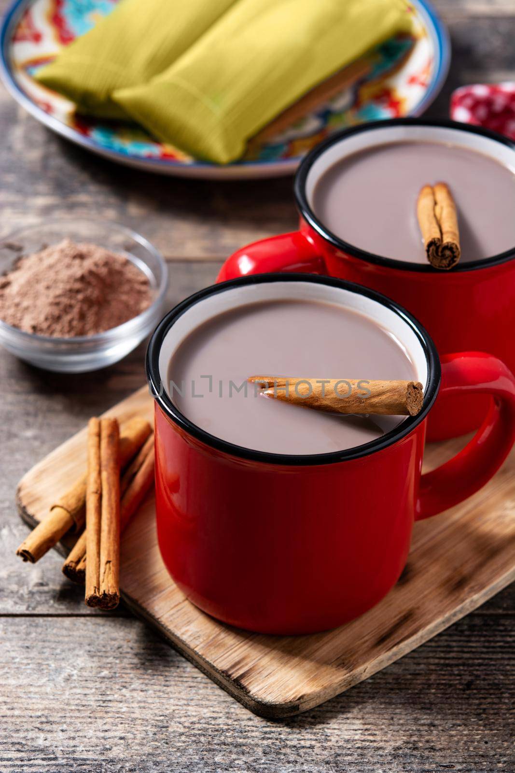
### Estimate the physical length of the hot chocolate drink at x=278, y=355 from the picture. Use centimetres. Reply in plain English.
Approximately 7.4 centimetres.

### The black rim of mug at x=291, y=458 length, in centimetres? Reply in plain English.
It's about 8.3 centimetres long.

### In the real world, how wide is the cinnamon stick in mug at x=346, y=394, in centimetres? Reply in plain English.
Around 1.0 centimetres, I'd say.

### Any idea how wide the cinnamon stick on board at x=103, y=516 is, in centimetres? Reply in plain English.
Looks like 1.1 centimetres.

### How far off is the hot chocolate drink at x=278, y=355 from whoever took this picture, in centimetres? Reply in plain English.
41.6 centimetres or so.

